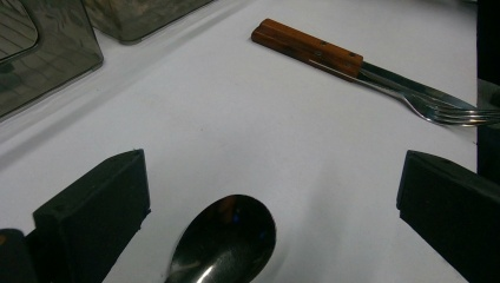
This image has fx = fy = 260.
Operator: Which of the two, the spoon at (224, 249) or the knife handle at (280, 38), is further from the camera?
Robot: the knife handle
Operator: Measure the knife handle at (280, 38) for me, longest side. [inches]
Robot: 3.8 in
